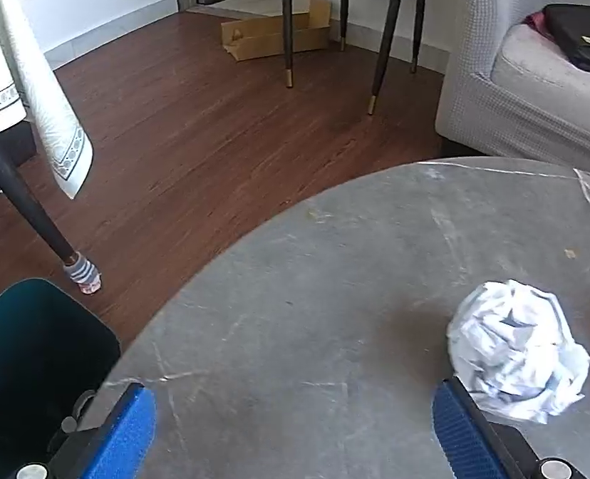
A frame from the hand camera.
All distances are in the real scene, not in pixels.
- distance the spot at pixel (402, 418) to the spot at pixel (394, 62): 64 inches
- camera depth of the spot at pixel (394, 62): 62 inches
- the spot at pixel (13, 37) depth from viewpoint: 16 inches
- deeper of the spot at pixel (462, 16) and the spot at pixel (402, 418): The spot at pixel (462, 16)
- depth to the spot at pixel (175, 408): 6 inches
